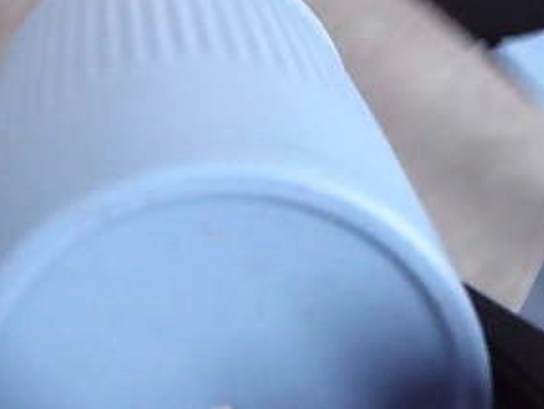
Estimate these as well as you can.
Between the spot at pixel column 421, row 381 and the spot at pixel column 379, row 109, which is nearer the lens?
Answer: spot at pixel column 421, row 381
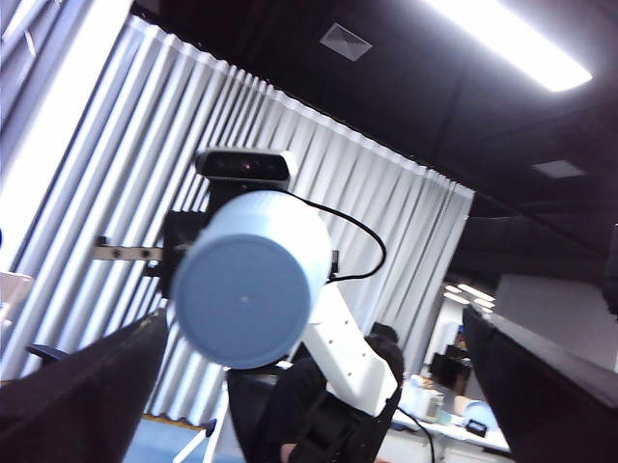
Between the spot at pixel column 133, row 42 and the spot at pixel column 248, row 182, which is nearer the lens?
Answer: spot at pixel column 248, row 182
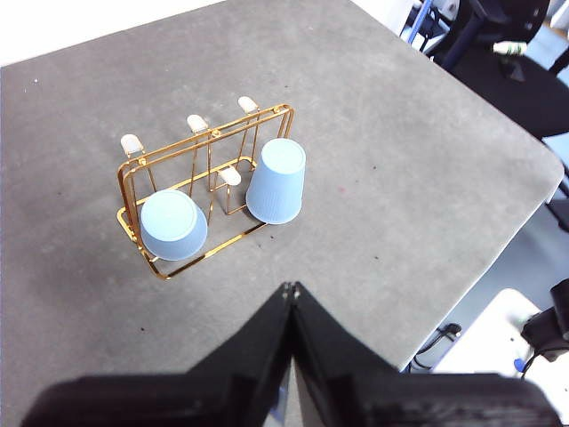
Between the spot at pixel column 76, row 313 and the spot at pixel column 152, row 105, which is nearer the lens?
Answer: spot at pixel column 76, row 313
